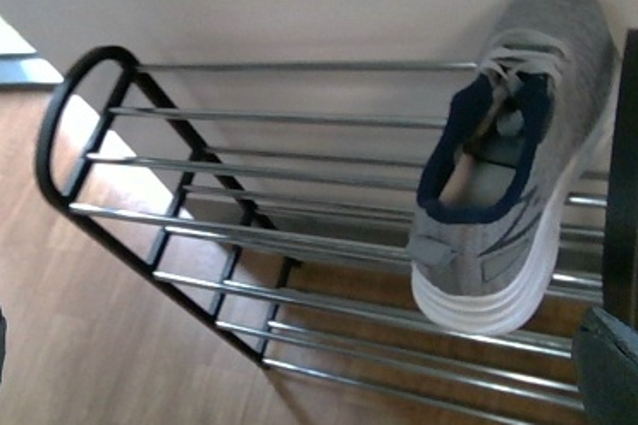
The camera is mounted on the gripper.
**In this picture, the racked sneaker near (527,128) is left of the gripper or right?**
right

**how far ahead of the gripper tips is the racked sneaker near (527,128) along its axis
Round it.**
about 11 inches

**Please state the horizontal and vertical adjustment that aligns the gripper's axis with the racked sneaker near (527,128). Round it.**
6 inches to the right and 4 inches down

